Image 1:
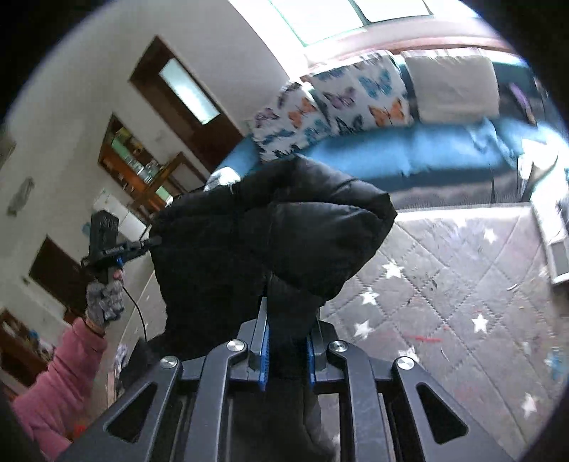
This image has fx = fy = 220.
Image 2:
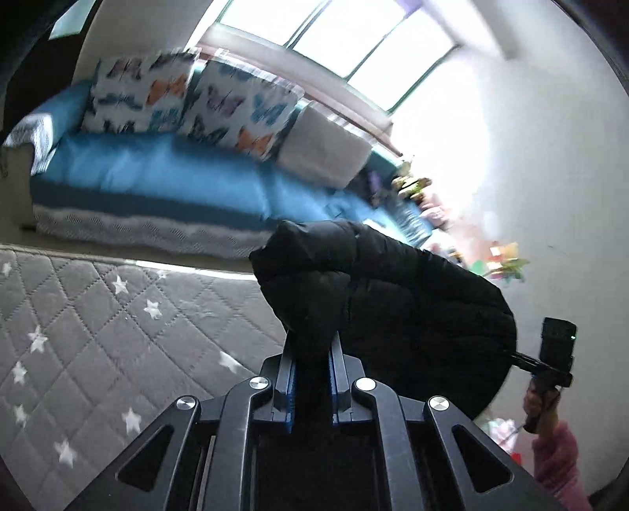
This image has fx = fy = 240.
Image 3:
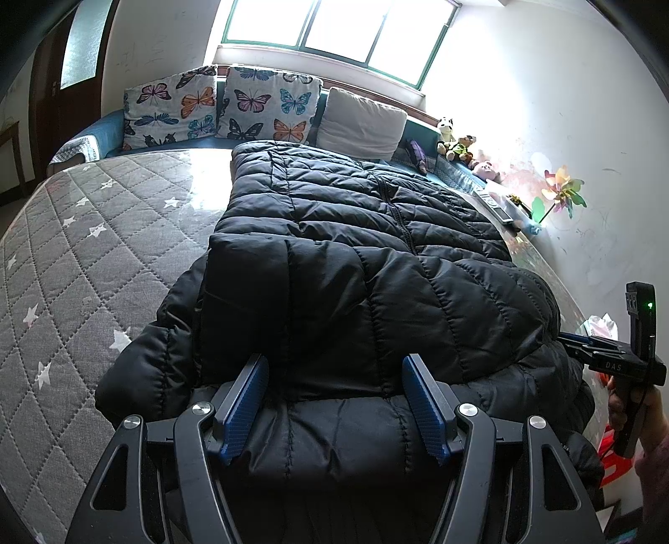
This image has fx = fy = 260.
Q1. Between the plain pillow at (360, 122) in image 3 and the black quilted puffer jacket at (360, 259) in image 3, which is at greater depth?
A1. the plain pillow

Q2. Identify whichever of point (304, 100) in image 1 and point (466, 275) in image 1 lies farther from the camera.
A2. point (304, 100) in image 1

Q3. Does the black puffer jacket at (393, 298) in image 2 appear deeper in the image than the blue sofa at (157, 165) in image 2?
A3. no

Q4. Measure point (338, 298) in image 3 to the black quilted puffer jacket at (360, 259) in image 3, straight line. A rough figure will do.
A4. roughly 3cm

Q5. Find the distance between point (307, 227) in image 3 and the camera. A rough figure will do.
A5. roughly 23cm

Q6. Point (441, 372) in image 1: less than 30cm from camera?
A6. yes

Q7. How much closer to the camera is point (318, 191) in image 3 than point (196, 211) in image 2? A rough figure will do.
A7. 73cm

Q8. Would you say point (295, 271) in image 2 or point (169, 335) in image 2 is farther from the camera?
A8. point (169, 335) in image 2

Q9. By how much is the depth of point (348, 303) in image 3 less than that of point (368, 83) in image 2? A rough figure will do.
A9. 180cm

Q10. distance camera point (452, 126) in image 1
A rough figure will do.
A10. roughly 86cm

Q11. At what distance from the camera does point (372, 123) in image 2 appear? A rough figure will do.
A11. roughly 222cm

